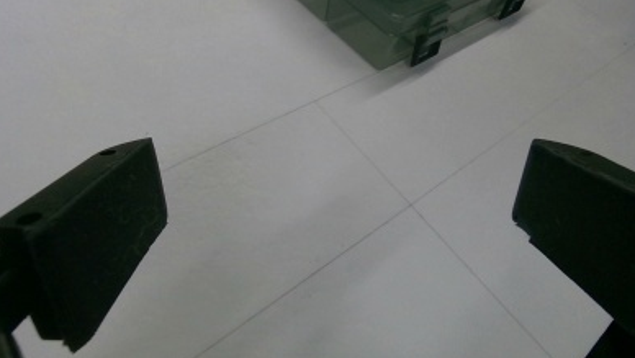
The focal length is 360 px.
- 3D dist pixel (383, 89) to pixel (107, 61): 187 mm
- 3D dist pixel (5, 48) to the box seen at (406, 12): 260 mm
- 3D dist pixel (485, 357) to pixel (442, 335): 21 mm
- 3D dist pixel (477, 38) to pixel (450, 195): 167 mm
- depth of pixel (450, 195): 212 mm
- pixel (107, 61) camera distance: 233 mm
- depth of the box seen at (406, 12): 232 mm
- range to pixel (442, 335): 168 mm
